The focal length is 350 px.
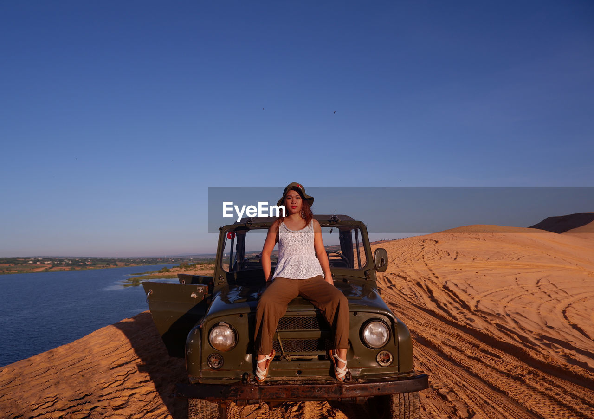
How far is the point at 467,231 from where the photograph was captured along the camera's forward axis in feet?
124

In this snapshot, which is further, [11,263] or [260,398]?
[11,263]

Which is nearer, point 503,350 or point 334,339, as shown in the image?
point 334,339

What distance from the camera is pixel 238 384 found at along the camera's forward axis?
9.08 ft

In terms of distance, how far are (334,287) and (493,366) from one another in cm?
323

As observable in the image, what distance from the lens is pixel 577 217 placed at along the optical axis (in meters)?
51.7

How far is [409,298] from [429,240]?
16372 mm

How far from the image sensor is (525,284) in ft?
37.6

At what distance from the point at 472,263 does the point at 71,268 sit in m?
73.3

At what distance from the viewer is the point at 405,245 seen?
2511 centimetres

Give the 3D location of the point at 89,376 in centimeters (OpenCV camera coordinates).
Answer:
(-318, 256, 534)

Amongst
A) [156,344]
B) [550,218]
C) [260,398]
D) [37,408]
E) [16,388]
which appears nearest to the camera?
[260,398]

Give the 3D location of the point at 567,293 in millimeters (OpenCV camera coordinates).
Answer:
(7862, 2425, 10133)

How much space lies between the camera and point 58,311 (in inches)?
685

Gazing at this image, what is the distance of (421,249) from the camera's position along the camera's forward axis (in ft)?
71.1

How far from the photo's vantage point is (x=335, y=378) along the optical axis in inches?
113

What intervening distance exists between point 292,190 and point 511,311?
291 inches

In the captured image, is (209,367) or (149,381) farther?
(149,381)

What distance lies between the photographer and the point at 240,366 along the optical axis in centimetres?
294

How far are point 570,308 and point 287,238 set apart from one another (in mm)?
8468

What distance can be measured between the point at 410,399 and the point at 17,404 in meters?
4.88

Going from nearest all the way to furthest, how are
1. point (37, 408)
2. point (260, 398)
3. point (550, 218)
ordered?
point (260, 398)
point (37, 408)
point (550, 218)

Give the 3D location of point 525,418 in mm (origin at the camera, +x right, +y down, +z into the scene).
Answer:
(2208, 2026, 3379)
